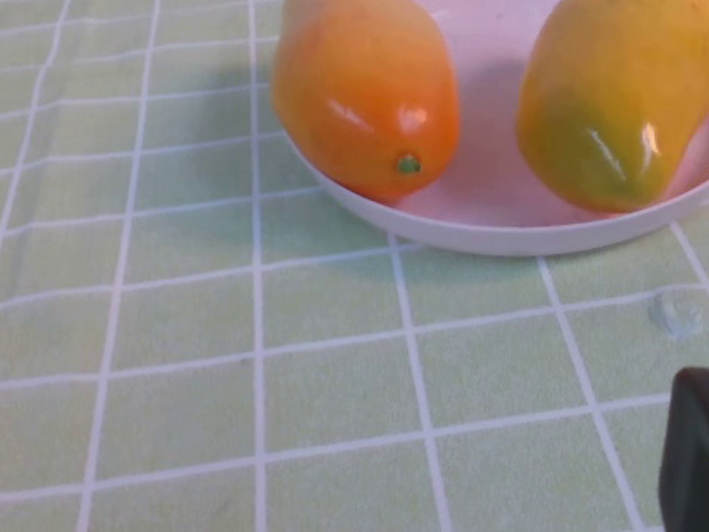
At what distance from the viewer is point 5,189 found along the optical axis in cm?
36.8

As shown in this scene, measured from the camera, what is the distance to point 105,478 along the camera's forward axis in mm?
262

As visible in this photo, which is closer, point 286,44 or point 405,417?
point 405,417

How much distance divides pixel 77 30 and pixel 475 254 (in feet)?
0.851

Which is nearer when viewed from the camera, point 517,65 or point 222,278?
point 222,278

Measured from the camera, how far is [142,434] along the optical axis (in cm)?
27.1

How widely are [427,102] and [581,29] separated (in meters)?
0.059

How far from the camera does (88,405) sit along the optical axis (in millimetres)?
282

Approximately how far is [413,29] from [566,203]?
0.081m

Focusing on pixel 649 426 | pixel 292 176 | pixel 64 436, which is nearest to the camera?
pixel 649 426

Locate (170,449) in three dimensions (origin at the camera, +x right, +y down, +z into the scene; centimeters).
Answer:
(-5.3, 5.3, 26.6)

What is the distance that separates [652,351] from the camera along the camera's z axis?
0.881 feet

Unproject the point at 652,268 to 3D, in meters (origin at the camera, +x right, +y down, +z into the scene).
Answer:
(0.096, 0.001, 0.292)

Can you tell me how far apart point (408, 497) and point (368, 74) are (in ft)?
0.426

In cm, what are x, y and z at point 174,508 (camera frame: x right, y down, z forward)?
(-4.8, 6.6, 25.2)

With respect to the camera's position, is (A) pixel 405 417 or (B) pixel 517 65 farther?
(B) pixel 517 65

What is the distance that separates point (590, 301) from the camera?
11.25 inches

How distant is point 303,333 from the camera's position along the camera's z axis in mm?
292

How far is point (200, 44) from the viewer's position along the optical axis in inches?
17.11

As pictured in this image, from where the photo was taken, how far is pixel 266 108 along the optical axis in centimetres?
38.8

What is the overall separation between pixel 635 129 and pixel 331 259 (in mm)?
110

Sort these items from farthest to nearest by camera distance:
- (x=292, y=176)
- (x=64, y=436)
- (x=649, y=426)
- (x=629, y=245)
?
(x=292, y=176) > (x=629, y=245) > (x=64, y=436) > (x=649, y=426)

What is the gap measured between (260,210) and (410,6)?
92 millimetres
